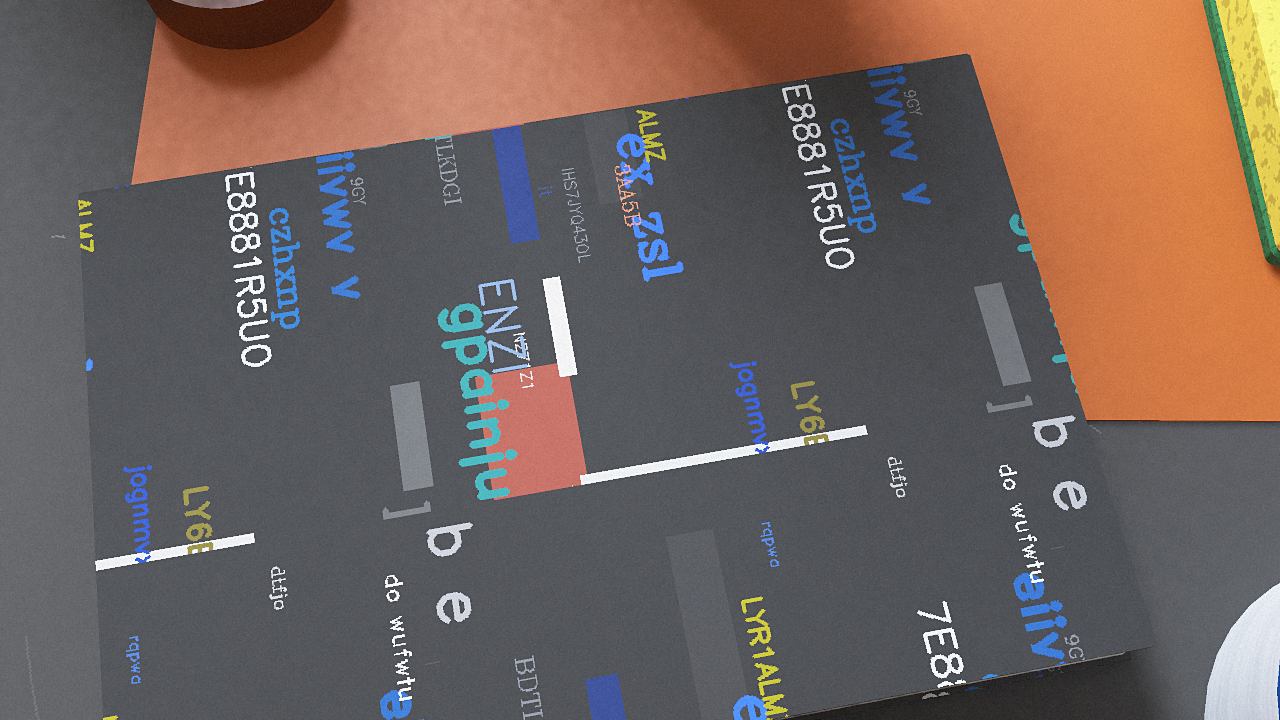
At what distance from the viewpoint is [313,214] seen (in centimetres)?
35.4

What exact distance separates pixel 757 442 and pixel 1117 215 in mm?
122

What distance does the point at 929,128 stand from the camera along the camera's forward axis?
36.5cm

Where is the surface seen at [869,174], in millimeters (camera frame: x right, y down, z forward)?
(58, -47, 360)

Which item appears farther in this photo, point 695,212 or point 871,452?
point 695,212

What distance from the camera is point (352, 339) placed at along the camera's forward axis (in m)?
0.342

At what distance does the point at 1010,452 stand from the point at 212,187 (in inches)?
8.09

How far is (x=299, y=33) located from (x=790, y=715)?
22.8 centimetres

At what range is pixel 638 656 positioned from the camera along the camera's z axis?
0.315 m

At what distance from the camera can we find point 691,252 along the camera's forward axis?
0.351 metres

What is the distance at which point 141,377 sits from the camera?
33.8cm

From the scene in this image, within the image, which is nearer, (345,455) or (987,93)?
(345,455)

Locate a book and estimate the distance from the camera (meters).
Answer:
(596, 422), 0.335 meters

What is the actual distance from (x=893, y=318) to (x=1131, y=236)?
0.254 ft

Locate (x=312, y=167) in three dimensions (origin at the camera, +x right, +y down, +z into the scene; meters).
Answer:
(-0.083, -0.049, 0.359)

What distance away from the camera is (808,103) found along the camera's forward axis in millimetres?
367

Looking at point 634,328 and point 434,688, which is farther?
point 634,328

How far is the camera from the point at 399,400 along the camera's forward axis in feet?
1.104
